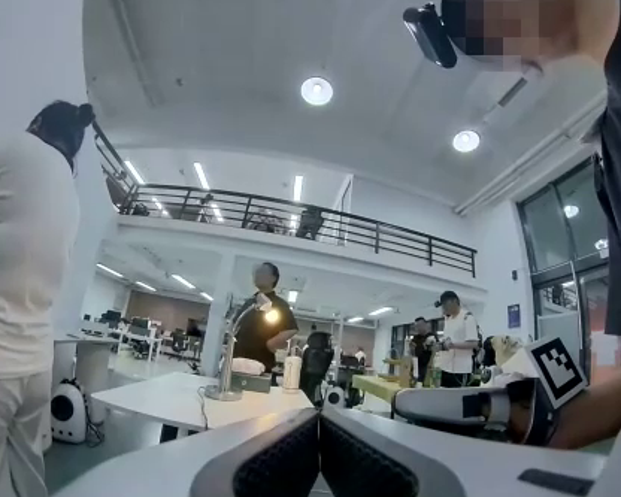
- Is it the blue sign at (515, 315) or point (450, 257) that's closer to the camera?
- The blue sign at (515, 315)
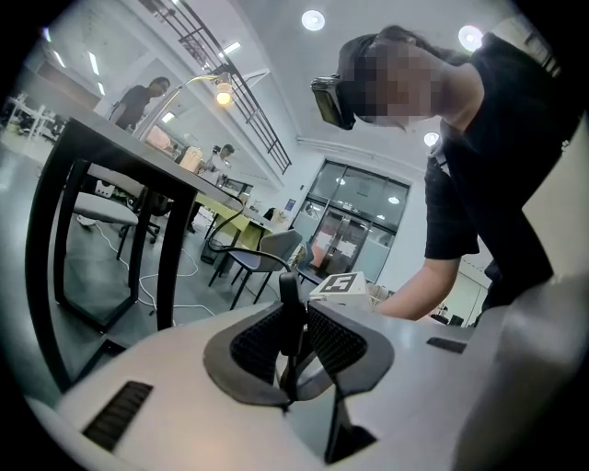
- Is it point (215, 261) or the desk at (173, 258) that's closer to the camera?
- The desk at (173, 258)
